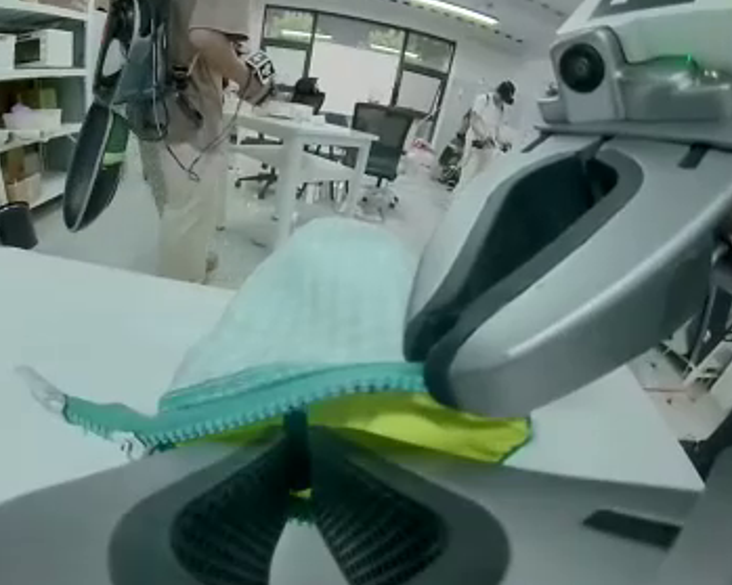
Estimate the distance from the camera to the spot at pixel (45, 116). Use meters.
approx. 1.15 metres
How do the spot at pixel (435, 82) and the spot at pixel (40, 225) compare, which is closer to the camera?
the spot at pixel (40, 225)
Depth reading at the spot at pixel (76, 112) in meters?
approx. 1.52 metres
